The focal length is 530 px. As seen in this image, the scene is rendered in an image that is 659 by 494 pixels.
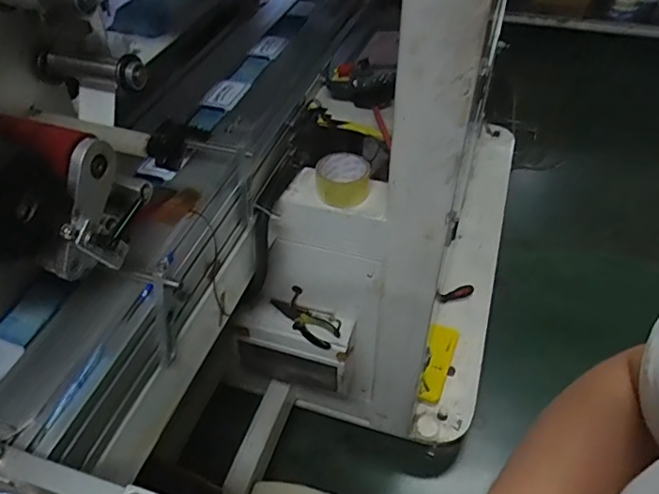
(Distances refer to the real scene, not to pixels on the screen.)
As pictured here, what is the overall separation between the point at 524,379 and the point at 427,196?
0.957m

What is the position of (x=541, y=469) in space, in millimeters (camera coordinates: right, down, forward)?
(131, 137, 326)

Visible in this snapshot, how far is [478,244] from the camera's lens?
5.478ft

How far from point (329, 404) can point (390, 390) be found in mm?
174

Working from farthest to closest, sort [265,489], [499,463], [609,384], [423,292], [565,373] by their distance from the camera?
[565,373]
[499,463]
[265,489]
[423,292]
[609,384]

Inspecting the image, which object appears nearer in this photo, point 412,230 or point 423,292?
point 412,230

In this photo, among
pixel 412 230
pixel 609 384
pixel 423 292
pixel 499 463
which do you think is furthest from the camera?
pixel 499 463

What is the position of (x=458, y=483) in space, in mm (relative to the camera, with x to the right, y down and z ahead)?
(324, 593, 1324)

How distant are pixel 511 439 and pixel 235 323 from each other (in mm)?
807

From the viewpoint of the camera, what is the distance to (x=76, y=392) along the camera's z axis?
1.716 feet

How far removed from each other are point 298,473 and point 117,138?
3.472 feet

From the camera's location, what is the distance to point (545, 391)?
1514 millimetres

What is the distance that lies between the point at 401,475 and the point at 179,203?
0.987 metres

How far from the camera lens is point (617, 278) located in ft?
5.390

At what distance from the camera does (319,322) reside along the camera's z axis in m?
1.008

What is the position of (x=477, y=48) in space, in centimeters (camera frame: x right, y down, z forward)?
(16.8, -22.6, 60.0)

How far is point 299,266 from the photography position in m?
0.967

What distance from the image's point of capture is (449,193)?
76.0 cm

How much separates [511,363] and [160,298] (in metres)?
1.188

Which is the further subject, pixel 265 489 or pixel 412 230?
pixel 265 489

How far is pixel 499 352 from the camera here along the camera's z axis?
152.1 cm

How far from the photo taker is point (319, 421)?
53.50 inches

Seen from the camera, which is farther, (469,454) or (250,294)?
(469,454)
